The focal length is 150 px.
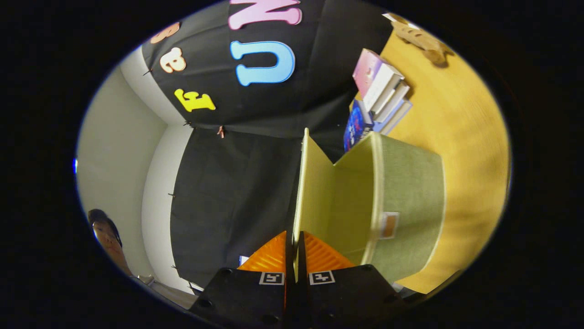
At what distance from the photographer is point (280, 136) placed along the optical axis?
1133 mm

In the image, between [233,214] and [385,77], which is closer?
[385,77]

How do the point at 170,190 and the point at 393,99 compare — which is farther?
the point at 170,190

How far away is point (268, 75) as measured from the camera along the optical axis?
0.601 meters

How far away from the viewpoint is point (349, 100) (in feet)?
2.332

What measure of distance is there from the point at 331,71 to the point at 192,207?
4.820 feet

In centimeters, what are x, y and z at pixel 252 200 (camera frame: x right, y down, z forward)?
(-31.3, 24.7, 102.8)

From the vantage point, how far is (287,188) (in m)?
1.027

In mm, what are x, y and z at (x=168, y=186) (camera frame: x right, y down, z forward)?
(-1319, 187, 1123)

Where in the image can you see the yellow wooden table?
(470,137)

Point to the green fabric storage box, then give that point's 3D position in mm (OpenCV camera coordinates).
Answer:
[410,196], at (151, 40, 152)

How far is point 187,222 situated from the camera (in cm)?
98.7

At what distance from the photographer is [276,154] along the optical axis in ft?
3.624

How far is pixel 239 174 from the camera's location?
1.097 meters

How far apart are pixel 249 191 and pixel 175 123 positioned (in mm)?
1350

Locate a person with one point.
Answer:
(107, 237)

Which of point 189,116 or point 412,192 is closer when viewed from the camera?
point 412,192

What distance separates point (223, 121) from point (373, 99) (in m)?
1.171

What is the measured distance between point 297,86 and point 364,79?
17.16 inches

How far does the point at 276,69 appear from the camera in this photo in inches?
21.95
